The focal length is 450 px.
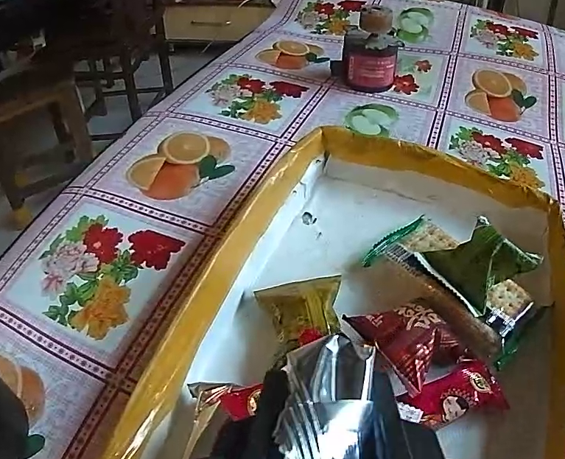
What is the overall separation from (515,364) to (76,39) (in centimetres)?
176.8

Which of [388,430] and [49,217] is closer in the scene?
[388,430]

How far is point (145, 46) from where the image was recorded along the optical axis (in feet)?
5.075

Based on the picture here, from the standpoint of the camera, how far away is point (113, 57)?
156.6 centimetres

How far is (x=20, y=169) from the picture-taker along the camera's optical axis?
4.649 feet

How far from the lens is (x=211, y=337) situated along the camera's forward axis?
231 millimetres

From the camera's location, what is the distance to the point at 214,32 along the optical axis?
2200 millimetres

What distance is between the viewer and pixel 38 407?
0.212m

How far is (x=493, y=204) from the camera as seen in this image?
11.85 inches

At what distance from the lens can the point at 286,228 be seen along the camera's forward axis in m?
0.300

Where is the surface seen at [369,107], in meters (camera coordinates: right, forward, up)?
(0.084, 0.431, 0.122)

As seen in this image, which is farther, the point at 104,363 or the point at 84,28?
the point at 84,28

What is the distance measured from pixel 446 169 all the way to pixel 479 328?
128 mm

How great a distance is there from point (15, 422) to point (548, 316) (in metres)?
0.309

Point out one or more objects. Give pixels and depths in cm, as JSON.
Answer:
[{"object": "dark jar", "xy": [371, 62], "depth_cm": 43.2}, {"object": "gold packet", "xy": [301, 303], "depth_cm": 23.3}, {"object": "box", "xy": [174, 369], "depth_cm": 19.8}, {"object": "silver foil packet", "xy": [323, 437], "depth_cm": 8.6}]

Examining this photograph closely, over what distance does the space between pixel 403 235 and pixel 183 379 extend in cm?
16.0

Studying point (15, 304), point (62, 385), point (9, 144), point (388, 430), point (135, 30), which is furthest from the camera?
point (135, 30)

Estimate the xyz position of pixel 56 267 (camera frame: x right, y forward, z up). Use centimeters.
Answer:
(-15.5, 28.1, -2.2)
